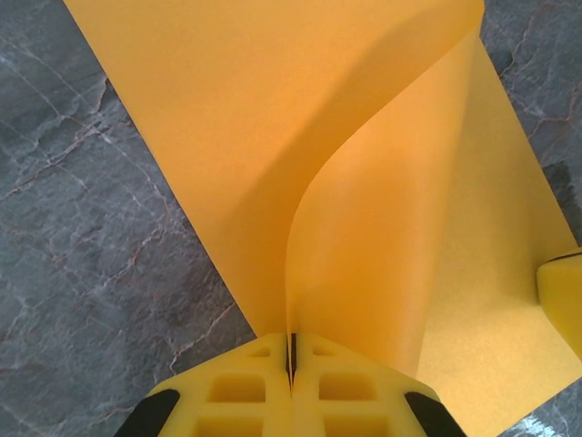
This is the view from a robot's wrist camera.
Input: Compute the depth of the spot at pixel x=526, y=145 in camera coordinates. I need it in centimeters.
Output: 10.4 cm
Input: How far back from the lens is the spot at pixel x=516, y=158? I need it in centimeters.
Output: 10.3 cm
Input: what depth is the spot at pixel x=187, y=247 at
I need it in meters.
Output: 0.091 m
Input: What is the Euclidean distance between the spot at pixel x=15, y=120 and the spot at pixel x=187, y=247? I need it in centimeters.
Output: 5.0 cm
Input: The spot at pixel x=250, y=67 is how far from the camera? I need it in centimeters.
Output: 9.1 cm
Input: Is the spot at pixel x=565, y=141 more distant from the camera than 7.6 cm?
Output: yes
